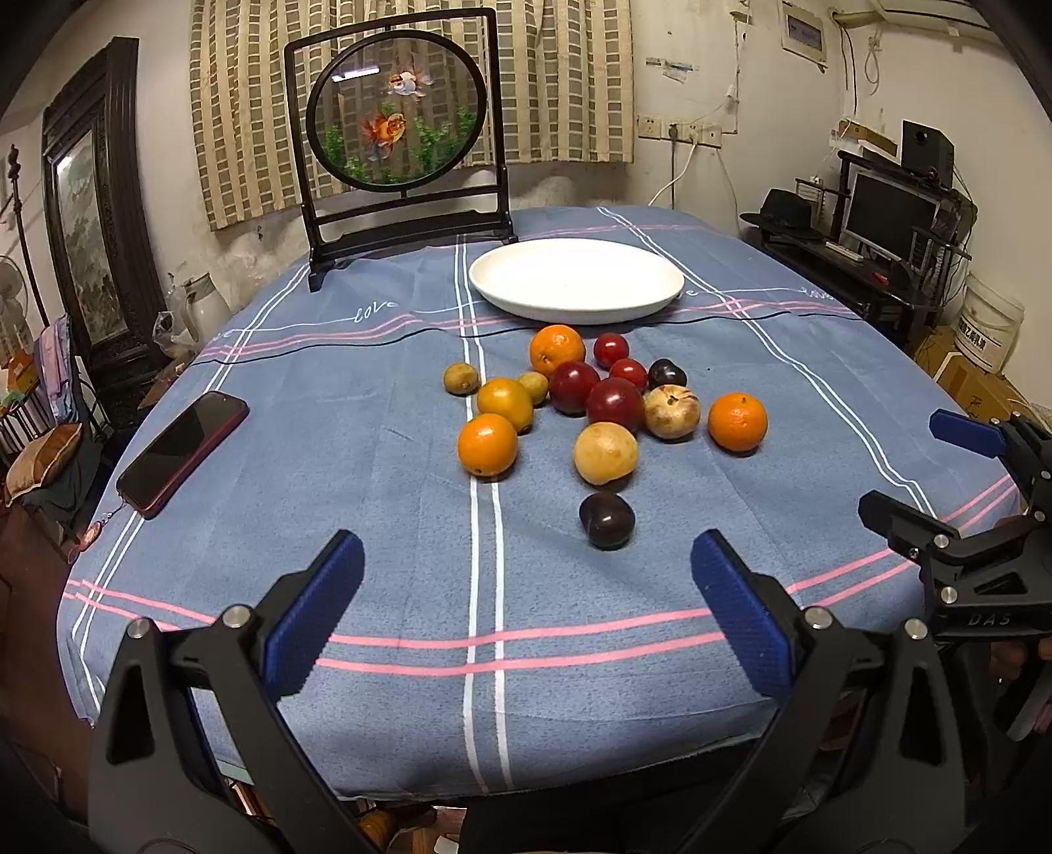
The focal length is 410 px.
If you use the red phone at <206, 422> as a reference, is the tan fruit at <604, 449> on the left or the right in the photo?
1: right
2: left
Answer:
1
From the tan fruit at <604, 449>, in which camera directions and by how much does the white plate at <560, 280> lie? Left/right, up/down, forward/back please.
1: left by 1 mm, up by 192 mm, forward by 266 mm
2: left by 1 mm, down by 192 mm, forward by 266 mm
Answer:
1
Is the tan fruit at <604, 449> less broad than 17 mm?
1: No
2: Yes
Answer:
1
The white plate at <560, 280> remains still. In the picture, must the red phone at <206, 422> travel down or up to get to it?
1: down
2: up
Answer:
2
If the robot picked up the white plate at <560, 280> and carried it to the red phone at <206, 422>, would that object end up farther from the camera or closer to it than where it started?
1: farther
2: closer
Answer:
2
